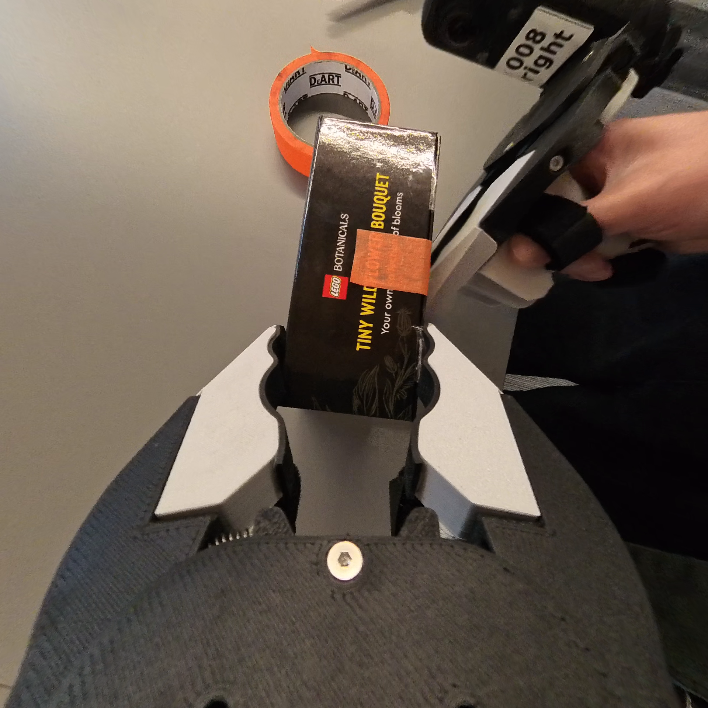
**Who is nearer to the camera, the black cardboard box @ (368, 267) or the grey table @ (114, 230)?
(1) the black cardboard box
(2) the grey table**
1

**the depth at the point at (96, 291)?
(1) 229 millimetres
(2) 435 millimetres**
1

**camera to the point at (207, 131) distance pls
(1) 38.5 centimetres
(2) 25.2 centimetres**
2

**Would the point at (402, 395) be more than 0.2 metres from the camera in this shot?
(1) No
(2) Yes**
1

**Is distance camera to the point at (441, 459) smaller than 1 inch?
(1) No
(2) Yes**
1

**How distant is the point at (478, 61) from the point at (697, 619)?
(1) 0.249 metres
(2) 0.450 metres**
2

